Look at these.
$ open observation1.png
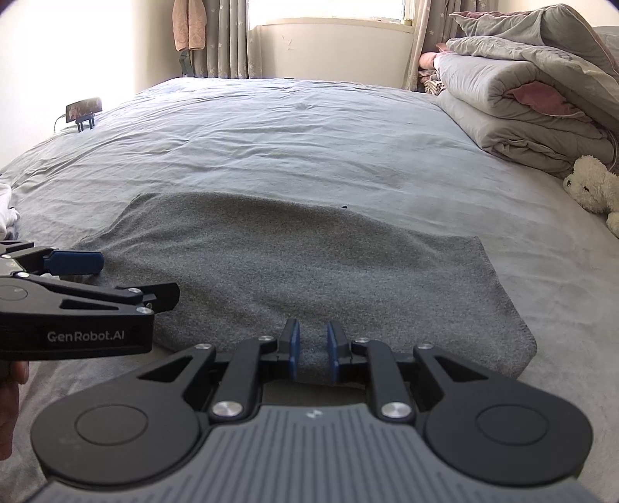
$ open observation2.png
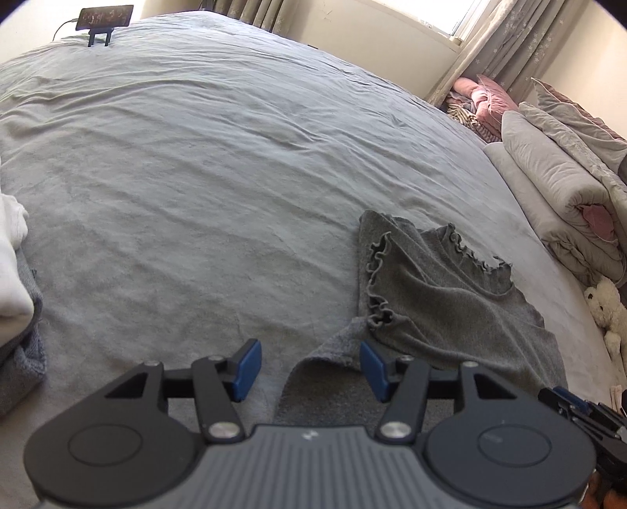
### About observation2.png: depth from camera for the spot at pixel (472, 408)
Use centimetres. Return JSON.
{"answer_cm": 6.3}

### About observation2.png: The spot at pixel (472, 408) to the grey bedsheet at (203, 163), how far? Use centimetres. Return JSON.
{"answer_cm": 27.3}

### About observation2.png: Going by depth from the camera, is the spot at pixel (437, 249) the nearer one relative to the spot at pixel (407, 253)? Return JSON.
{"answer": false}

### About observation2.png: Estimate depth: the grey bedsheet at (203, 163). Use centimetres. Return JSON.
{"answer_cm": 24.8}

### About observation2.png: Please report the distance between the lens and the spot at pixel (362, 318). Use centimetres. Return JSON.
{"answer_cm": 19.4}

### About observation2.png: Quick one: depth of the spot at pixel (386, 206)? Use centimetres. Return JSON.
{"answer_cm": 32.8}

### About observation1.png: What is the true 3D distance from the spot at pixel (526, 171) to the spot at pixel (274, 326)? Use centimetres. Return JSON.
{"answer_cm": 57.9}

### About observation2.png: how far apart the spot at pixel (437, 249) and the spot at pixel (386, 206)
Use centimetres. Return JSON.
{"answer_cm": 7.8}

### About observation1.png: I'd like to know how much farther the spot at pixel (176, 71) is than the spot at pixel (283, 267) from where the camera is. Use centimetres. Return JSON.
{"answer_cm": 172.5}

